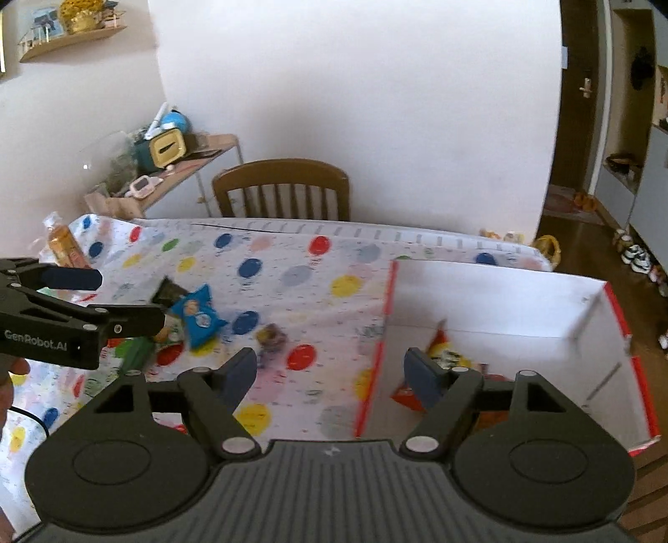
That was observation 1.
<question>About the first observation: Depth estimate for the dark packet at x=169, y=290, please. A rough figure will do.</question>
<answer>44cm.</answer>
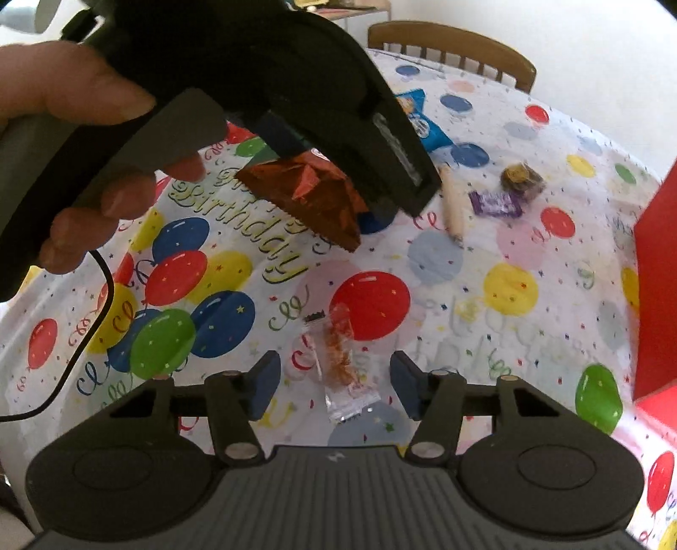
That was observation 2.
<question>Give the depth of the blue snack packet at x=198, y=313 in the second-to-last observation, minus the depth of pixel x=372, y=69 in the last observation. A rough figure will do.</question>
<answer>34cm.</answer>
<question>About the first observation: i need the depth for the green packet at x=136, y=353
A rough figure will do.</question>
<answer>37cm.</answer>
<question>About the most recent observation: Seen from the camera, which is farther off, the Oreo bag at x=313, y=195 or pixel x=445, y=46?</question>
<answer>Pixel x=445, y=46.</answer>
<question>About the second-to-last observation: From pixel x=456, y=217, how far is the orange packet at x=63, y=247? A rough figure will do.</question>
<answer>131cm.</answer>
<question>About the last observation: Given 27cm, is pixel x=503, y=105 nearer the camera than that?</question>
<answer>Nope.</answer>
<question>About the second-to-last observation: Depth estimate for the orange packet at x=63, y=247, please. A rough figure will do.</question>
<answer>49cm.</answer>
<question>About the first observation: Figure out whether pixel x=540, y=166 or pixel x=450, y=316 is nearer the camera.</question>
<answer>Pixel x=450, y=316.</answer>
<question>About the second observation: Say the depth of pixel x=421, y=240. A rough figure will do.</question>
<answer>21cm.</answer>
